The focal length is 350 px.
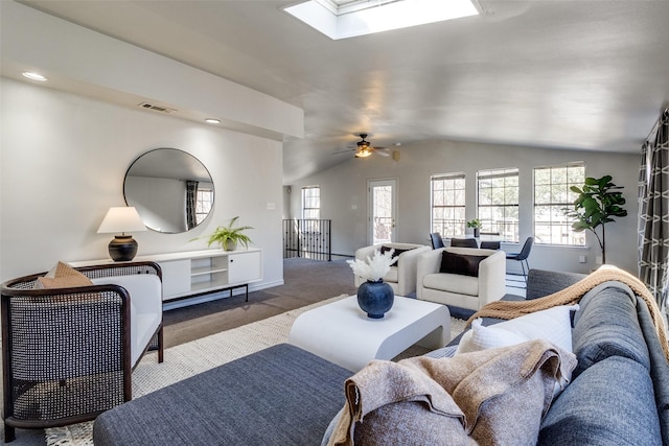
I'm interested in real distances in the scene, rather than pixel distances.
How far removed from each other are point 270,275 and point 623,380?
475 centimetres

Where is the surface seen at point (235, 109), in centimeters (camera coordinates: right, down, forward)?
(-117, -135, 408)

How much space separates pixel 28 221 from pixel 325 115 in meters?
3.70

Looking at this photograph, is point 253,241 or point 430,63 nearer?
point 430,63

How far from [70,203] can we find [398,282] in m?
3.53

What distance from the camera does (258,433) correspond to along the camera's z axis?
1136mm

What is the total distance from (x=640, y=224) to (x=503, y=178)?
2508 mm

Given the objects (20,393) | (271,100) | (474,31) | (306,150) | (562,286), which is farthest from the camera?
(306,150)

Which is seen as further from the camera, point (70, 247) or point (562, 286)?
point (70, 247)

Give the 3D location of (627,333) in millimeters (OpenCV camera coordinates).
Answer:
(938, 354, 1104)

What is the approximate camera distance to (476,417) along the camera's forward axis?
2.36 ft

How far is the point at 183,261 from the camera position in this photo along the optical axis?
148 inches

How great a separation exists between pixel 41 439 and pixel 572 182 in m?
7.40

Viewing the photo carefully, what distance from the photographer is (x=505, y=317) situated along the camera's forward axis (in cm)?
217

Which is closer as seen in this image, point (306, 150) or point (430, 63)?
point (430, 63)

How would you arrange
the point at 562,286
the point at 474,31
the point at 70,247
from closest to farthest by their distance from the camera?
the point at 474,31, the point at 562,286, the point at 70,247

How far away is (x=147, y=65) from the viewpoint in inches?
128

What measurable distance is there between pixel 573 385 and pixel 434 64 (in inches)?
103

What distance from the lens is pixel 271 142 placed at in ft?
17.0

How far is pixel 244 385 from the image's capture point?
144cm

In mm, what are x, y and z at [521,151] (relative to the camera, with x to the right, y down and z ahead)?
(3522, -1342, 6520)

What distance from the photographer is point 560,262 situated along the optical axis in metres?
6.20

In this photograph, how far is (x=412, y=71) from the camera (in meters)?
3.10
